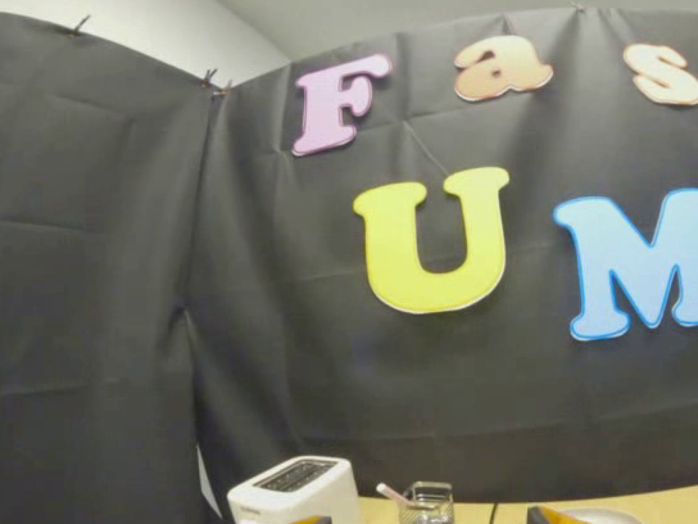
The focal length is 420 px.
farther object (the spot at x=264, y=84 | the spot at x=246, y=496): spot at x=264, y=84
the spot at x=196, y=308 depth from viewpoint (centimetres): 107.6
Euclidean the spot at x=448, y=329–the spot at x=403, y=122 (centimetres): 59.0
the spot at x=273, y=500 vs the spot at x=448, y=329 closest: spot at x=273, y=500
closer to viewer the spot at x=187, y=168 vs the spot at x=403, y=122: spot at x=403, y=122
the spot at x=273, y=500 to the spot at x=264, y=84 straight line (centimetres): 136.6
